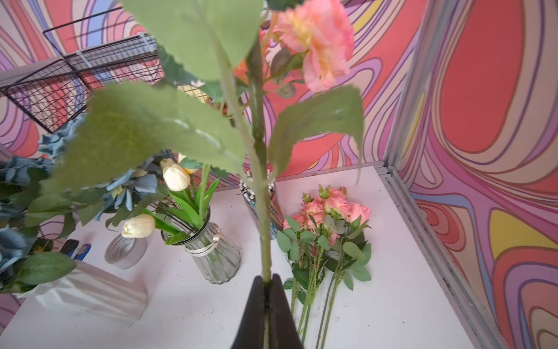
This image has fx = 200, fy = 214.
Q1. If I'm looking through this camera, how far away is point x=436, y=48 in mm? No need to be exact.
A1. 423 mm

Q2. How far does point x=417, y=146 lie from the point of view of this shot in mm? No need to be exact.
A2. 544 mm

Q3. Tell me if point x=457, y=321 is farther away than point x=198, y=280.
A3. nope

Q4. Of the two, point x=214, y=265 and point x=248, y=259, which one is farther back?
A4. point x=248, y=259

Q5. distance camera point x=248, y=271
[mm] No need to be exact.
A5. 510 mm

